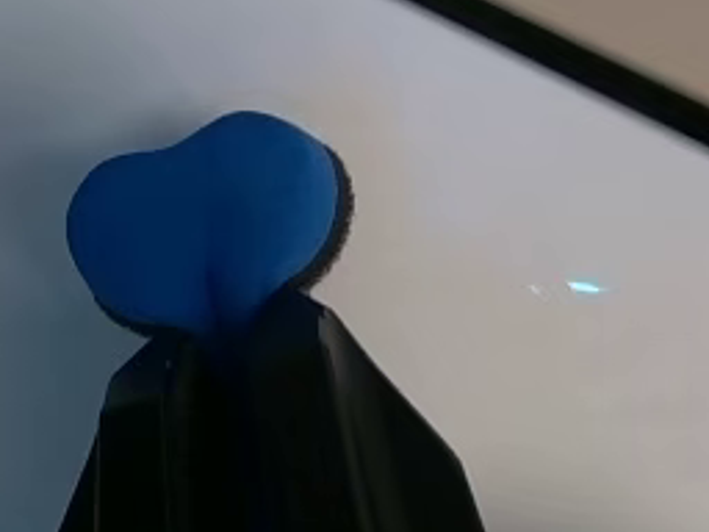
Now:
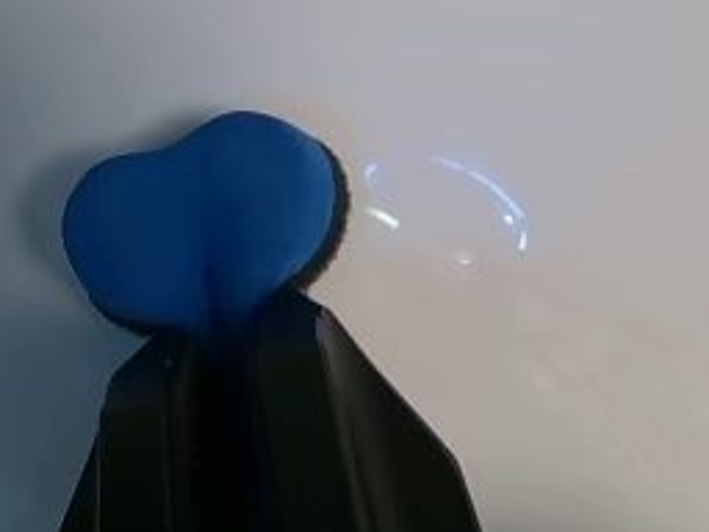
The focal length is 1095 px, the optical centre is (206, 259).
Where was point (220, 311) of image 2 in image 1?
on the gripper
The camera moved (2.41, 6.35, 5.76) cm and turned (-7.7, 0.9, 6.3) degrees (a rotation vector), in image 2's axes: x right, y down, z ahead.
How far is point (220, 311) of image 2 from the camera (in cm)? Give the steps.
Match in image 1: it moves with the camera, so can't triangulate
Depth ≈ 12.5 cm
